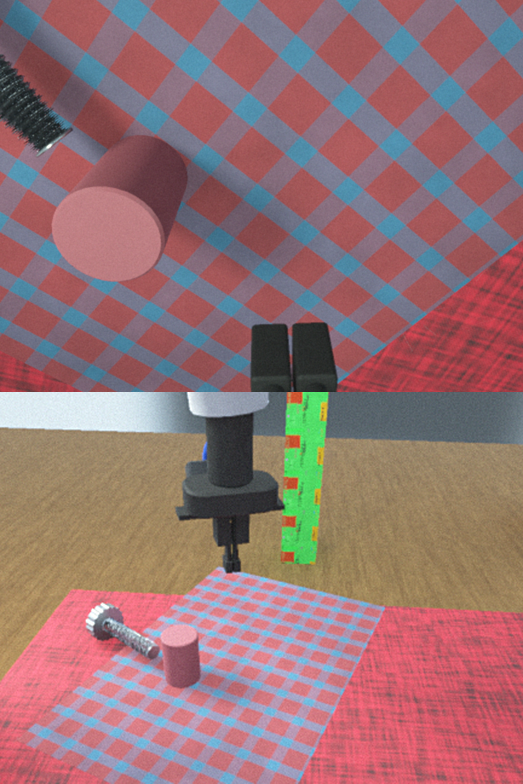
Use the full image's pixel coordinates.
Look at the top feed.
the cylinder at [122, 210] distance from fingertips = 0.089 meters
